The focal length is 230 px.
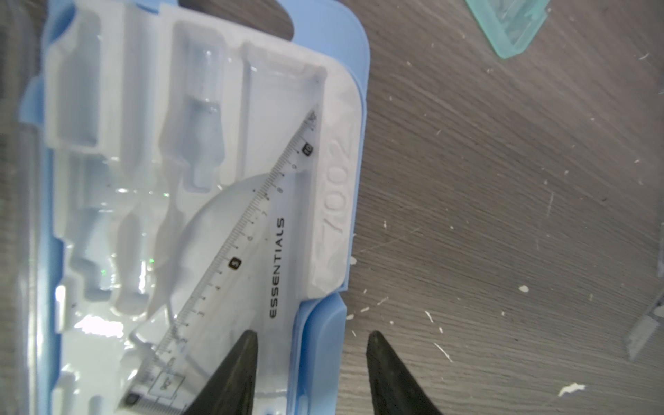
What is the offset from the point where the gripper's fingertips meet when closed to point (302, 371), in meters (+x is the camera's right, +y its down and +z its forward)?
(-0.008, 0.009, -0.004)

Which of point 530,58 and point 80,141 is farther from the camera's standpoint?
point 530,58

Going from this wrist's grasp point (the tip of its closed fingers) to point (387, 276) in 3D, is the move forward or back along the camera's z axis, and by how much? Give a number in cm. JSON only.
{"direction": "forward", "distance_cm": 2.7}

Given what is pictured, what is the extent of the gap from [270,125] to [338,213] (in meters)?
0.04

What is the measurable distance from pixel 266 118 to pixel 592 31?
21.3cm

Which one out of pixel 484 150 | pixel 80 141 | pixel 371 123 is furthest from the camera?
pixel 484 150

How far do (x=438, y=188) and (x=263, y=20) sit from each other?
11.0 centimetres

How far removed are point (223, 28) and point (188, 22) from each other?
0.033 ft

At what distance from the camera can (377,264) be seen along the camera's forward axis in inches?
4.70

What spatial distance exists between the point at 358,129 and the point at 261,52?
4.1 centimetres

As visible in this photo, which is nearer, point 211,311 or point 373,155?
point 211,311

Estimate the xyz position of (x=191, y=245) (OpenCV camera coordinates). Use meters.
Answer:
(-0.047, 0.012, 0.084)

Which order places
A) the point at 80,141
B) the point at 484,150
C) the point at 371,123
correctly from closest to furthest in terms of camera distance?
1. the point at 80,141
2. the point at 371,123
3. the point at 484,150

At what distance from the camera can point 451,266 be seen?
0.437 ft

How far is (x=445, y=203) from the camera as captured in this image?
0.419ft

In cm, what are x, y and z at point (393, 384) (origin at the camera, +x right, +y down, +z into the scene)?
(2.1, 4.8, 6.8)

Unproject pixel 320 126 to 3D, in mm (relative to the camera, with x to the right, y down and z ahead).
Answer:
(0, -28, 85)

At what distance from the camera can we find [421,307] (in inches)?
5.12

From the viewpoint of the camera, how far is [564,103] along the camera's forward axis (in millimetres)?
145

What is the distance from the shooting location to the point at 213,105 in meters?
0.08

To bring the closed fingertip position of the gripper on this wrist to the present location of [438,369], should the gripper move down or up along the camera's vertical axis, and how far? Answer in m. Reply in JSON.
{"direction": "down", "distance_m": 0.038}

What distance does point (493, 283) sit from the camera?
144mm

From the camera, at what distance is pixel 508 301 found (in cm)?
14.9

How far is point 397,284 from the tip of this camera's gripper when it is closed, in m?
0.05

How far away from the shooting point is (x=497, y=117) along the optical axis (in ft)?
0.43

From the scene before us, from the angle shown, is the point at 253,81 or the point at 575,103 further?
the point at 575,103

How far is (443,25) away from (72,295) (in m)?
0.18
